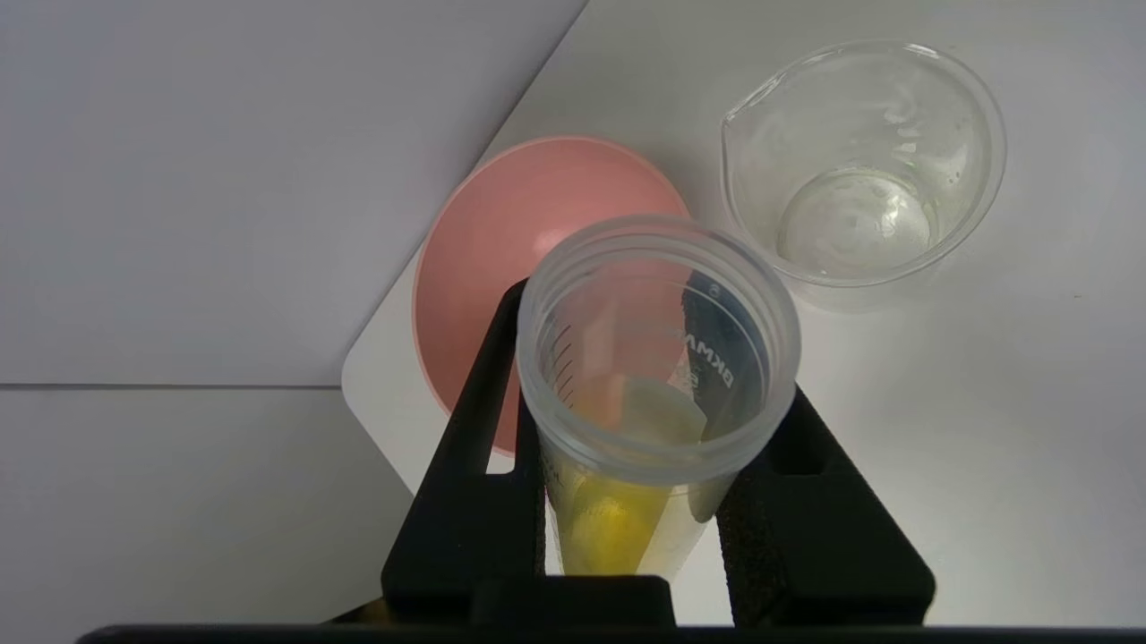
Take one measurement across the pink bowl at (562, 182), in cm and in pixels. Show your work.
True size ~ 13.9 cm
Edges: (414, 330), (632, 151)
Apparent size = sqrt((632 - 414)**2 + (330 - 151)**2) = 282 px
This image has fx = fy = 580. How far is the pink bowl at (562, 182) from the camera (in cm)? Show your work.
Depth = focal length * true size / apparent size = 580 * 13.9 / 282 = 28.6 cm
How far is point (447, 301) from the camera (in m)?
0.31
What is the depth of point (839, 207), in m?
0.28
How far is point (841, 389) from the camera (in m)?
0.27
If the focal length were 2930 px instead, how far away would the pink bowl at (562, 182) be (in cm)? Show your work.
Depth = focal length * true size / apparent size = 2930 * 13.9 / 282 = 144.4 cm
